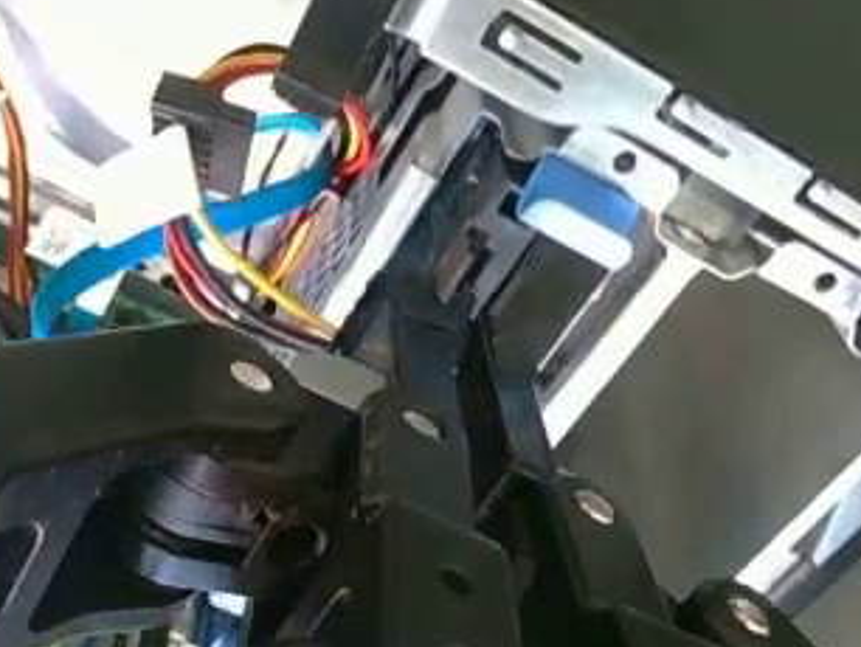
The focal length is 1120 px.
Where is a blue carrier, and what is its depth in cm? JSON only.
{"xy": [566, 206], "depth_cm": 15.2}
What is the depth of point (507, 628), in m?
0.089
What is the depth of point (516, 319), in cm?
17.4
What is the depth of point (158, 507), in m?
0.109
